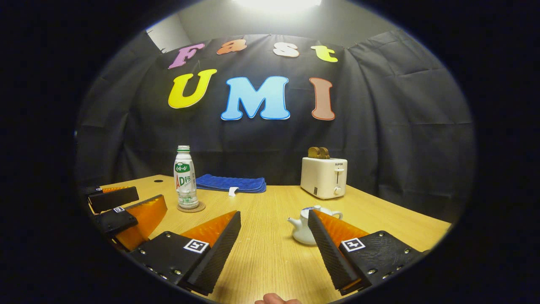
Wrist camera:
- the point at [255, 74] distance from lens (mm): 644
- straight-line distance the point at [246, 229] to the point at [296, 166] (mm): 482
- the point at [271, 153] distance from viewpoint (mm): 664
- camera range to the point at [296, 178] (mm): 680
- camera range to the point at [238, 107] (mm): 635
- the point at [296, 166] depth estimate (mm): 675
